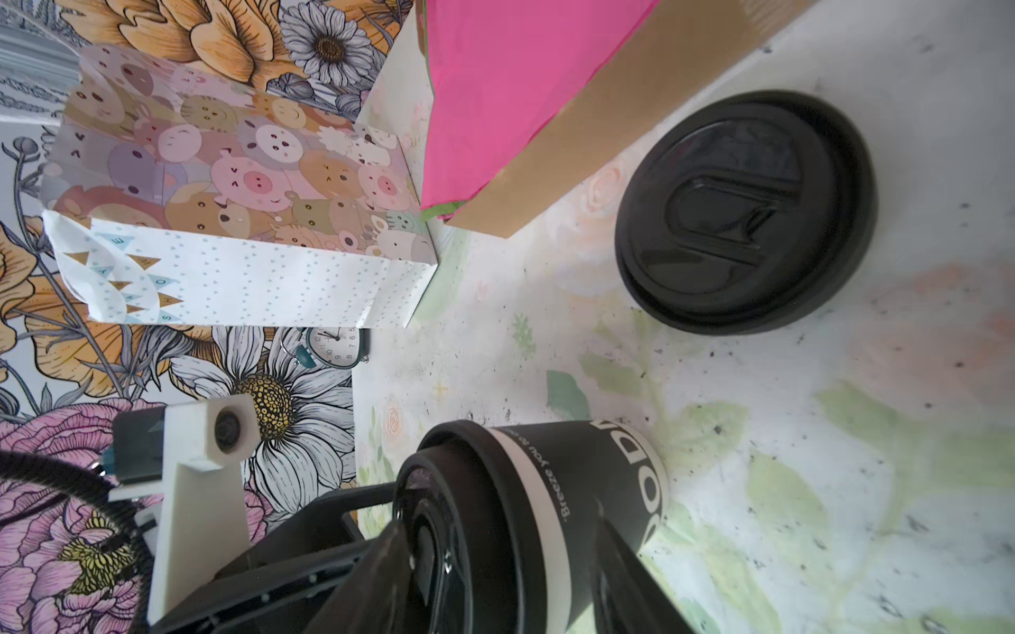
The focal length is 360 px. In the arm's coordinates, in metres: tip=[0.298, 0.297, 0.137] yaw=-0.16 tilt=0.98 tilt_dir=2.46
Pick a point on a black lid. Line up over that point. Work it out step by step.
Black lid: at (745, 218)
Going straight down, the gripper lands at: (709, 438)
Error right in the picture ~ 0.023 m
Error up in the picture ~ 0.089 m
Picture right, in the arm's axes = (cos(yaw), sin(yaw)) = (cos(-0.16), sin(-0.16)) = (0.987, -0.159)
Picture up, in the arm's axes = (-sin(yaw), cos(yaw)) = (0.159, 0.987)
Move = error right * picture right + error up * picture up = 0.023 * (0.987, -0.159) + 0.089 * (0.159, 0.987) = (0.037, 0.084) m
New position = tip + move = (0.298, 0.297) + (0.037, 0.084) = (0.335, 0.381) m
Length of the move = sqrt(0.037**2 + 0.084**2) = 0.092 m
Already lined up (within 0.02 m)? 0.092 >= 0.02, so no
